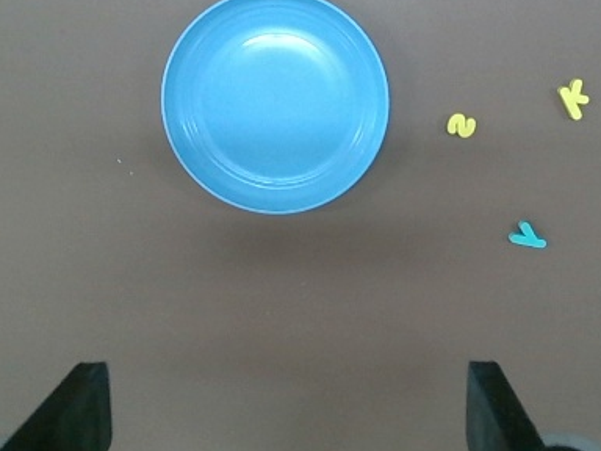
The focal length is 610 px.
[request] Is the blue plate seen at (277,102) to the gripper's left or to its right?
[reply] left
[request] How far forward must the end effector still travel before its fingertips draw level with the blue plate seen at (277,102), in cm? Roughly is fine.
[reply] 39 centimeters
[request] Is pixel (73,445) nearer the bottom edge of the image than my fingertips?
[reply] yes
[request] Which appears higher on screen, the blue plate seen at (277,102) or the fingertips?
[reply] the blue plate seen at (277,102)
